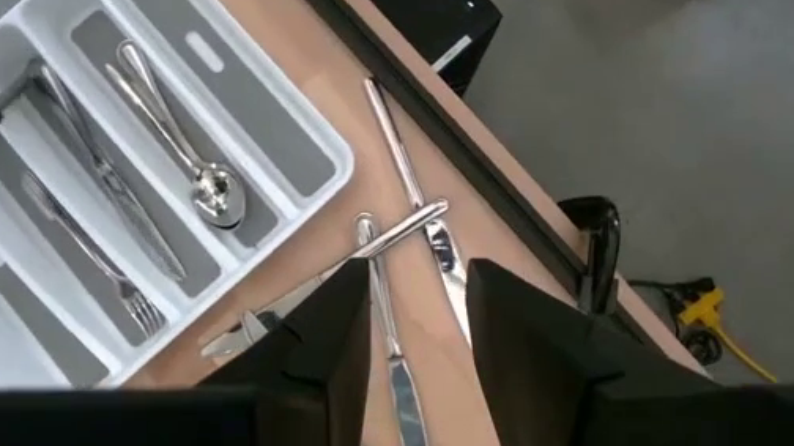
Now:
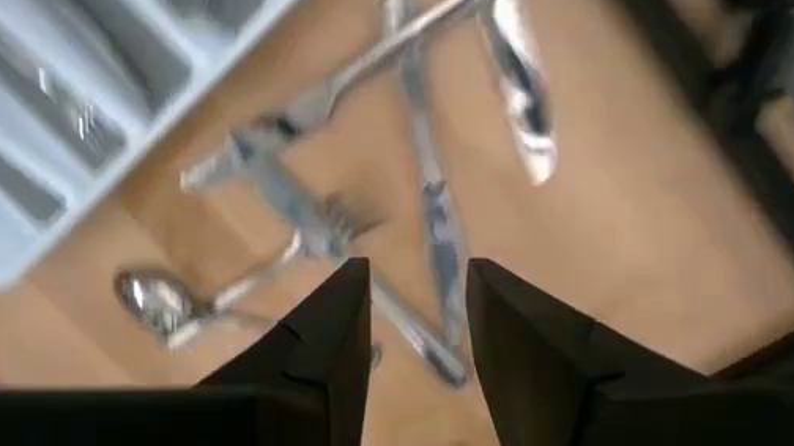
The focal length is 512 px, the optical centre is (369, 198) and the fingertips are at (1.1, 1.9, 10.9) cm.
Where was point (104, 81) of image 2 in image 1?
[159, 279]
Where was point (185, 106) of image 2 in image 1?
[213, 298]
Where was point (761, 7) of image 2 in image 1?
[596, 229]
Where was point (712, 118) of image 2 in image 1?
[583, 302]
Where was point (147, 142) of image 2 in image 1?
[182, 325]
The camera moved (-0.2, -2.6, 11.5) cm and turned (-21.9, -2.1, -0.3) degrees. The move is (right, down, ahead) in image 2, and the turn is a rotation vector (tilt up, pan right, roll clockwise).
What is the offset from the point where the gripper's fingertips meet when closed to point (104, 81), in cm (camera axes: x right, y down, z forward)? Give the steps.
In image 1: (159, 279)
Lens distortion: small
With the camera's turn undone = (159, 279) rotated by (21.9, 2.1, 0.3) degrees = (178, 80)
Disparity in x = 178 - 104 = 74 px
Pixels from centre = 178 - 369 = -191 px
Depth = (focal length * move right - pixels from centre * move ahead) / disparity = (512 * (-0.2) - (-191) * 11.5) / 74 = (-102.4 - (-2196.5)) / 74 = 2094.1 / 74 = 28.3 cm
Right of the camera = (x - centre x) * depth / focal length = (104 - 369) * 28.3 / 512 = -14.6 cm
Down from the camera = (y - centre y) * depth / focal length = (81 - 198) * 28.3 / 512 = -6.5 cm
From the fingertips = (right, down, depth) - fingertips = (-14.6, -6.5, 28.3) - (1.1, 1.9, 10.9) = (-15.7, -8.4, 17.4) cm
Between the fingers? no
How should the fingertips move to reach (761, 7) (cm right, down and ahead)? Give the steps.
In image 1: (596, 229)
Lens distortion: small
With the camera's turn undone = (596, 229) rotated by (21.9, 2.1, 0.3) degrees = (632, 27)
Disparity in x = 632 - 761 = -129 px
Pixels from centre = 632 - 369 = 263 px
Depth = (focal length * move right - pixels from centre * move ahead) / disparity = (512 * (-0.2) - 263 * 11.5) / (-129) = (-102.4 - 3024.5) / (-129) = -3126.9 / (-129) = 24.2 cm
Right of the camera: about 18.8 cm
Down from the camera: about -9.2 cm
From the fingertips = (right, down, depth) - fingertips = (18.8, -9.2, 24.2) - (1.1, 1.9, 10.9) = (17.7, -11.1, 13.3) cm
Between the fingers? no
